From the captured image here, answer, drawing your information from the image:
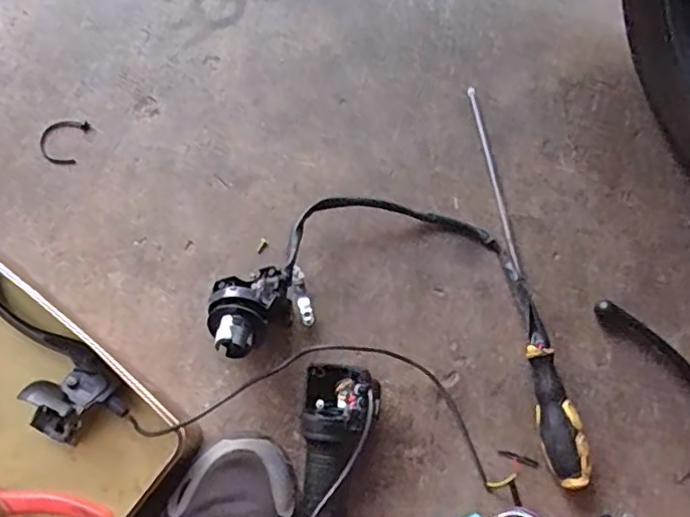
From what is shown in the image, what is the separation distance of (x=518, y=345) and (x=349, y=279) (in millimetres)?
152

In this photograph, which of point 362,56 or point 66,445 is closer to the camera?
point 66,445

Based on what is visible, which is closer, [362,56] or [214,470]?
[214,470]

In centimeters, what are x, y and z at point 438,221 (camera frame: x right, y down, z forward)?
(8.0, -3.2, 52.1)

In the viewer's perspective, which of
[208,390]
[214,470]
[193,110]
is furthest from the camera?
[193,110]

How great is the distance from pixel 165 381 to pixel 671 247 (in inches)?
17.48

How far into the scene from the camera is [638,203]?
1.734ft

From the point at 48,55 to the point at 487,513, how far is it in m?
0.557

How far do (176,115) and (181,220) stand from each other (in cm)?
10.0

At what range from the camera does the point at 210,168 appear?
53.5 centimetres

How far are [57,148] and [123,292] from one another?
14.8cm

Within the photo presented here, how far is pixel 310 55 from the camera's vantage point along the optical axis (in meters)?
0.560

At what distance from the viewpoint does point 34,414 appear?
48.4 cm

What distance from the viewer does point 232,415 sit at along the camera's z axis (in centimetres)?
49.5

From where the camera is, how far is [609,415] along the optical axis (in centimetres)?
49.2

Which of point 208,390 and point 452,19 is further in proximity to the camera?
point 452,19

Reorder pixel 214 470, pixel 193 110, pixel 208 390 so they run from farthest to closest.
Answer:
pixel 193 110
pixel 208 390
pixel 214 470

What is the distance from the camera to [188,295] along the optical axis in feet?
1.687

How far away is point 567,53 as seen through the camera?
0.557 meters

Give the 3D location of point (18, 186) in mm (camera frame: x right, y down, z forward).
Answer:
(-292, -64, 540)

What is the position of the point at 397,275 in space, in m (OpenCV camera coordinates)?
(0.045, 0.014, 0.517)

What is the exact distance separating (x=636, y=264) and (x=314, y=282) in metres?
0.276

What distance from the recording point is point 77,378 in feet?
1.550
